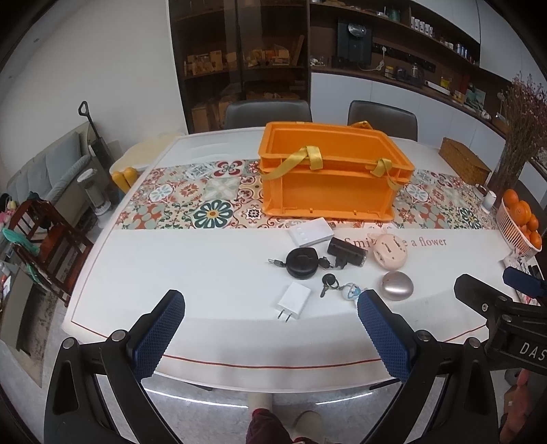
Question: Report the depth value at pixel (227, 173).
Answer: That's 57.4 cm.

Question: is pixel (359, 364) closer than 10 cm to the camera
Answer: nope

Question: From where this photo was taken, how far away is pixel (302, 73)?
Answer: Its depth is about 115.9 cm.

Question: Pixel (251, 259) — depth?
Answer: That's 37.4 cm.

